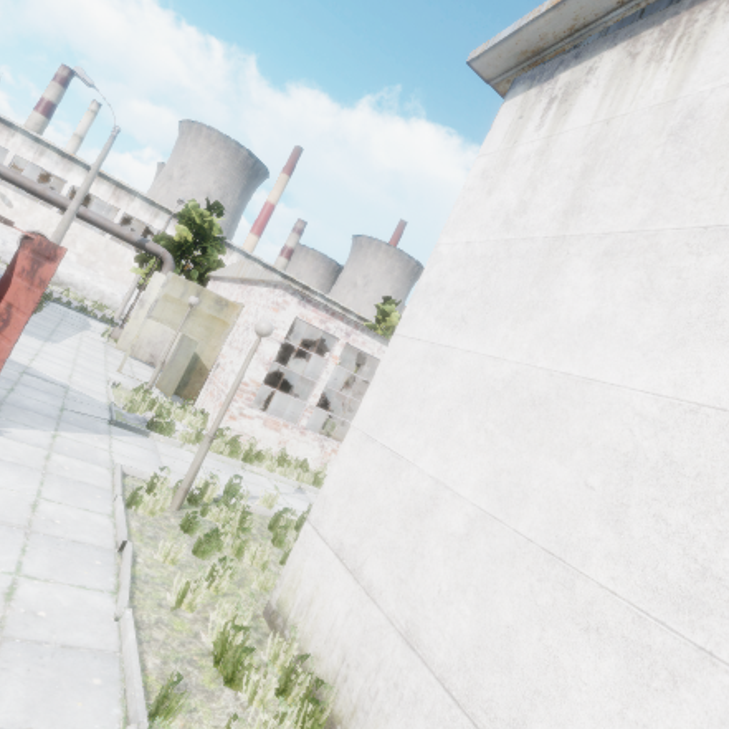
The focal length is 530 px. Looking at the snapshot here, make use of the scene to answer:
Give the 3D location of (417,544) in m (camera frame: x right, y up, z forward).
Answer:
(0.51, -1.70, 5.09)

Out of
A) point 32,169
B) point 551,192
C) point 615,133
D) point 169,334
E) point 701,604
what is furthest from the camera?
point 32,169

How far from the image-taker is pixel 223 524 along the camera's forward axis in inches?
322

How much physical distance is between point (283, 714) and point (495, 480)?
9.59ft

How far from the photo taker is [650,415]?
3.67 metres

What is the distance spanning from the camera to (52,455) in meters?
8.86

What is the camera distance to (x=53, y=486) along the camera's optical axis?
25.5 feet

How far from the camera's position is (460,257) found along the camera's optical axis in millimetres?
6512

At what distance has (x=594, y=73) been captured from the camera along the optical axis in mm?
5768

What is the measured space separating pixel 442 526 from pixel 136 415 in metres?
11.2

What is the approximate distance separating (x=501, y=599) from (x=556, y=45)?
6.45 m

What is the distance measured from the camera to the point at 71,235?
42.8 m

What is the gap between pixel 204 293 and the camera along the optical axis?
18.9m

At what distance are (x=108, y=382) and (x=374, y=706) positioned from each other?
47.1 ft

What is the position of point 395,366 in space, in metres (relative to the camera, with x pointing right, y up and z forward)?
(0.41, -0.01, 6.71)

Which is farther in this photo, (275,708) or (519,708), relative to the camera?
(275,708)

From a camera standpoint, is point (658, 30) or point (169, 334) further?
point (169, 334)

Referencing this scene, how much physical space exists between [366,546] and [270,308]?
11.8 m

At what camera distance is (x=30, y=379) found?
12793mm

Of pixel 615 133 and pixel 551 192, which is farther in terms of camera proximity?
pixel 551 192

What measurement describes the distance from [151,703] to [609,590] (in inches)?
150

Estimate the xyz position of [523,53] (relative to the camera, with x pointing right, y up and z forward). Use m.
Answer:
(2.13, 4.15, 6.77)

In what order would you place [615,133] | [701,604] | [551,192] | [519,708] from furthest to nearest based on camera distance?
[551,192]
[615,133]
[519,708]
[701,604]
